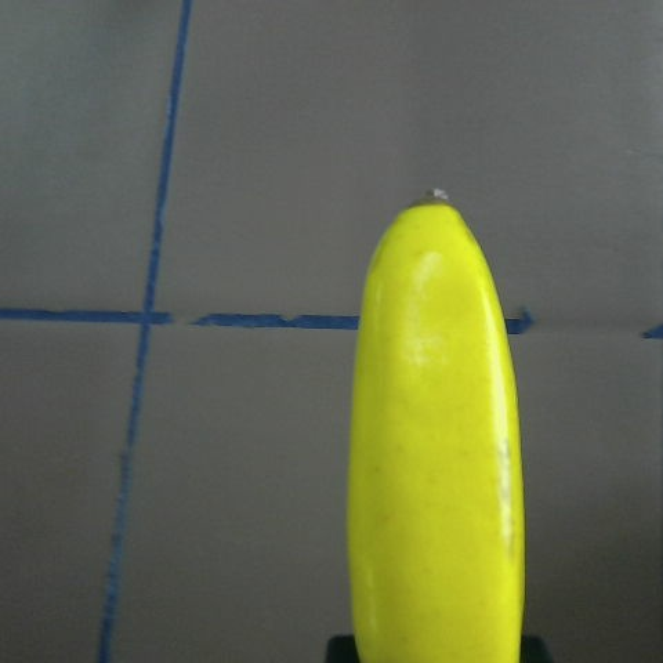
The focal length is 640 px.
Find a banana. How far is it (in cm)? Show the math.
Location: (435, 470)
Endpoints: (351, 427), (518, 427)
Size in the image = 518 − 351 = 167 px
True size ≈ 3.4 cm
Distance from the camera = focal length × true size ÷ size in the image = 640 × 3.4 ÷ 167 = 13.0 cm
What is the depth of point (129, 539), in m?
0.50
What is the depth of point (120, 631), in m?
0.48
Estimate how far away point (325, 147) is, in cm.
49.8
